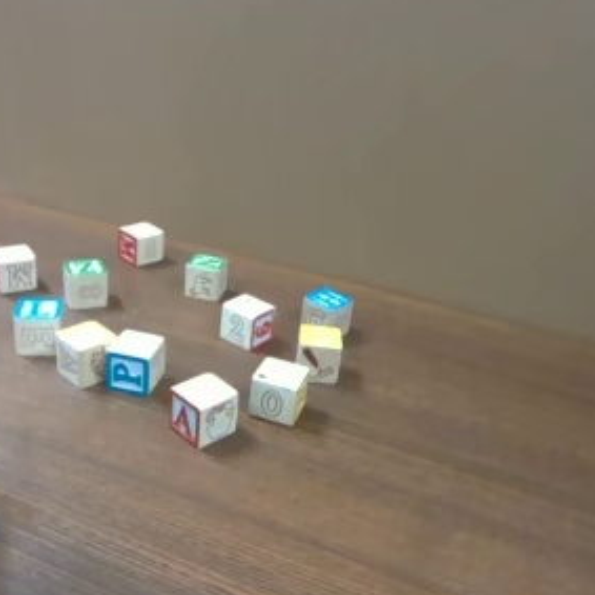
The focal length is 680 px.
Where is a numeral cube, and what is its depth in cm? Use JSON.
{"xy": [202, 396], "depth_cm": 40.1}
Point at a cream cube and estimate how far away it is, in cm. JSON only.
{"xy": [276, 400], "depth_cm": 42.6}
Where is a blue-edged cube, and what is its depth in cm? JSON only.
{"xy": [38, 314], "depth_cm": 46.7}
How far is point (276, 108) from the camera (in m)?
0.62
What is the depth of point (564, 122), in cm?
54.6
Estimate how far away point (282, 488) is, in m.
0.38
